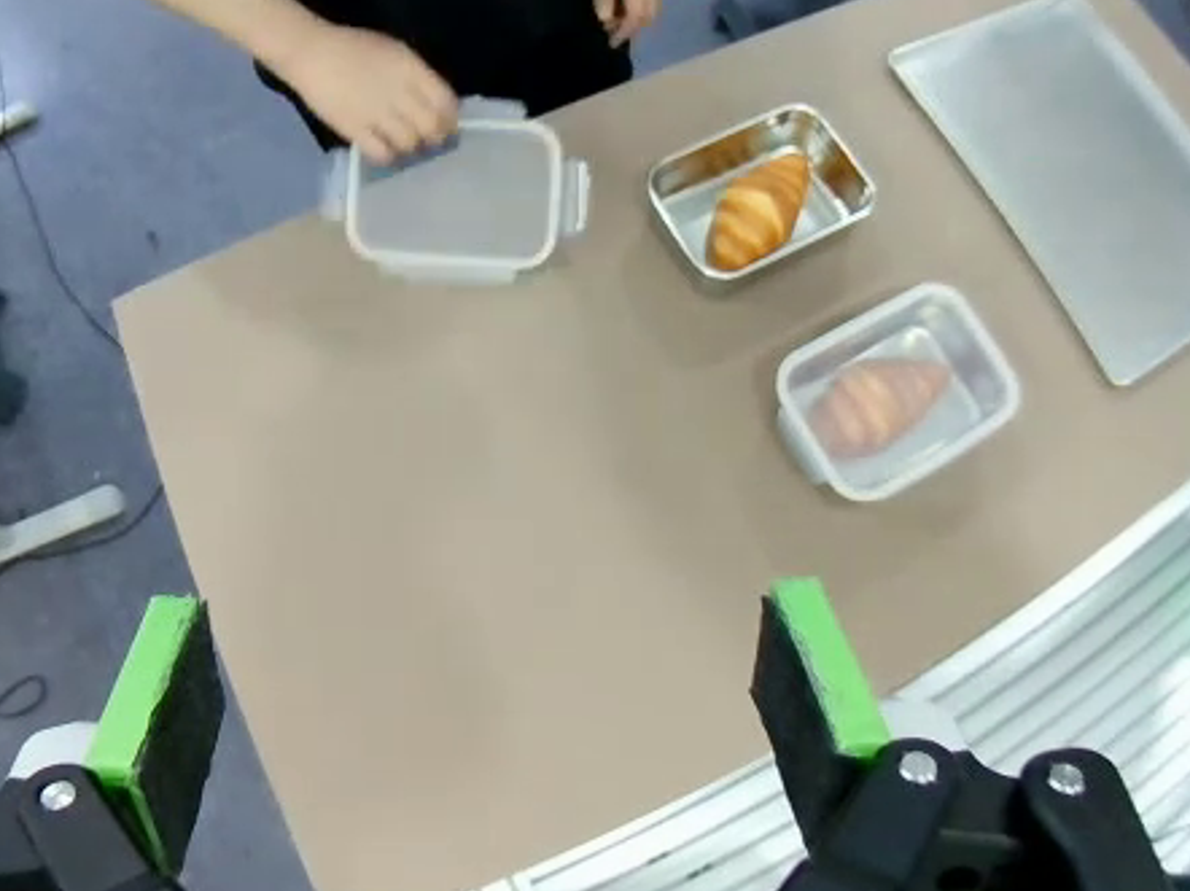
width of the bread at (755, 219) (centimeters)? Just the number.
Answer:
6.6
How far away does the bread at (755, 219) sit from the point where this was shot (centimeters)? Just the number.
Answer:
80.7
